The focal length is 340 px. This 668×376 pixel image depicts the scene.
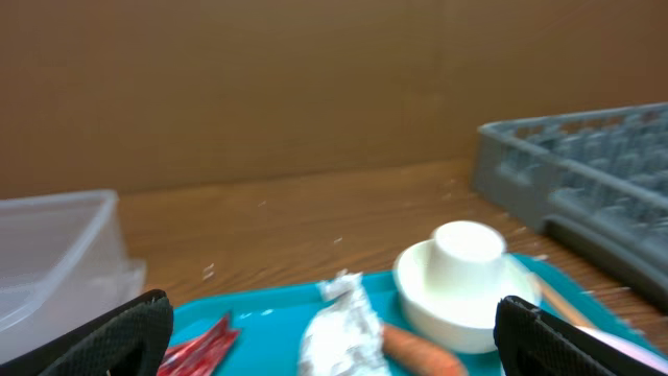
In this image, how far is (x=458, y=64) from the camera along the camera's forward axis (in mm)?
609

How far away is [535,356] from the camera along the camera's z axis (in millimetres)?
78

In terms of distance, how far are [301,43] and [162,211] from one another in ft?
1.124

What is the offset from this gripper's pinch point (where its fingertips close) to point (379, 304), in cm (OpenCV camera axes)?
(4.6, 8.2, 24.5)

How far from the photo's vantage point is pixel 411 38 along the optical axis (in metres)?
0.569

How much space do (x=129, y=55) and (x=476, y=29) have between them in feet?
1.850

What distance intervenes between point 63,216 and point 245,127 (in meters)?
0.295

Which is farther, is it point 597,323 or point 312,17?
point 312,17

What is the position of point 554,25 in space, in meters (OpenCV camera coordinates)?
(0.404, -0.300, 0.616)

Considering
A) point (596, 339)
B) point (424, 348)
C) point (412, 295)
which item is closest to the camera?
point (596, 339)

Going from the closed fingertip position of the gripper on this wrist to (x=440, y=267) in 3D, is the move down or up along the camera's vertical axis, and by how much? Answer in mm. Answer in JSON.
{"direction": "down", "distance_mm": 32}

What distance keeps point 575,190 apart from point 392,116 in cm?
31.8

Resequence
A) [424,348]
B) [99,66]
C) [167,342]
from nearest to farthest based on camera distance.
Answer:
[167,342] → [424,348] → [99,66]

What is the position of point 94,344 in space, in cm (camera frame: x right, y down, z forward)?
(-4.7, 3.0, 6.6)

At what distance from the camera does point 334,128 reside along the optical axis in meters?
0.611

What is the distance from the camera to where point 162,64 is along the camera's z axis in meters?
0.510

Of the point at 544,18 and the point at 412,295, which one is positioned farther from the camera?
the point at 544,18

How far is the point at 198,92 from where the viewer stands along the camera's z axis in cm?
53.8

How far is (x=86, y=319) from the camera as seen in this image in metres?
0.280

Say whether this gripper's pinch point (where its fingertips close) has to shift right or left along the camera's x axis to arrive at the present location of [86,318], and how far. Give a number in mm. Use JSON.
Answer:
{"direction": "left", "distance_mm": 207}

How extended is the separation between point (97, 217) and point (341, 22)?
17.09 inches

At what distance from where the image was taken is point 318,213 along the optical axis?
508 millimetres

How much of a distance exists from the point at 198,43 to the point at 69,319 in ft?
1.332

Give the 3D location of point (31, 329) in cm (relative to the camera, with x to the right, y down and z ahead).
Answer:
(-19.4, 9.0, 21.5)

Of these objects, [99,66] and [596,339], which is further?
[99,66]

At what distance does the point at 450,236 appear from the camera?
0.295m

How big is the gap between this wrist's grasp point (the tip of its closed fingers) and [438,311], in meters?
0.198
